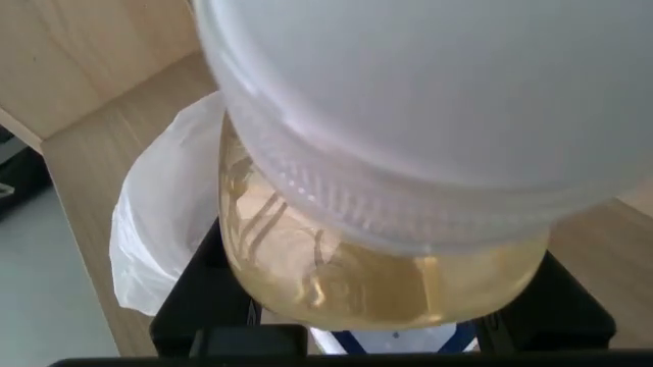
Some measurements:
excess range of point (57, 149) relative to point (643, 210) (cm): 20.7
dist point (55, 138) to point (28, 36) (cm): 15.6
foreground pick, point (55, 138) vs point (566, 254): point (566, 254)
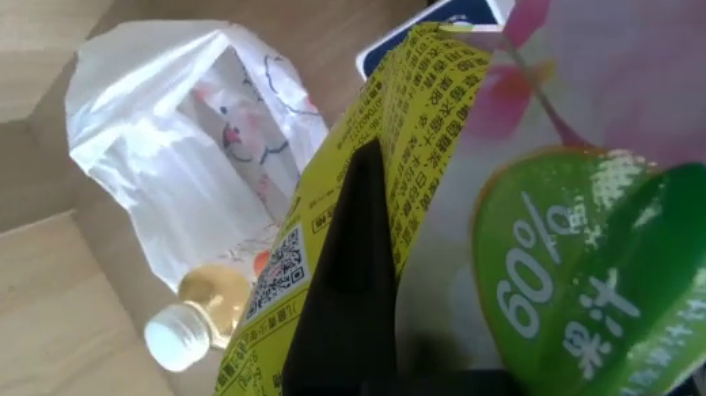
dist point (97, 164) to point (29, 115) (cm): 31.4
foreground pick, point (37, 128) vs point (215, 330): point (215, 330)
